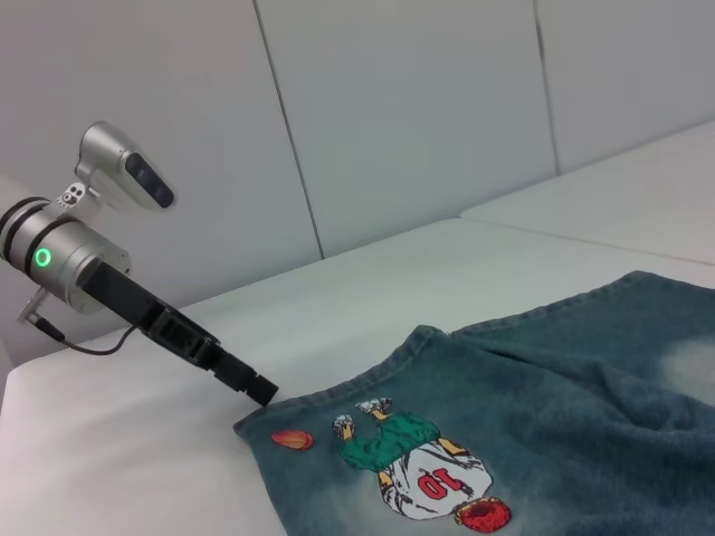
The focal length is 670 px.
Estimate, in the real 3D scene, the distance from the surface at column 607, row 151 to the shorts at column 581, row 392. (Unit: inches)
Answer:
The distance is about 29.9 inches.
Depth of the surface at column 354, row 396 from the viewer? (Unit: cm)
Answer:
It's about 49.7 centimeters away.
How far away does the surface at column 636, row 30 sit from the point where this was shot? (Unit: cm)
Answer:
It's about 103.0 centimeters away.
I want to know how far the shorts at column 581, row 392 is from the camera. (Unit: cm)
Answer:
I'd estimate 39.8 centimeters.
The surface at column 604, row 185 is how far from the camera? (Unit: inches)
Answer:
Its depth is about 36.6 inches.
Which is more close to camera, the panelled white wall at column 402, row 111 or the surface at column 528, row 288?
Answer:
Going with the surface at column 528, row 288.
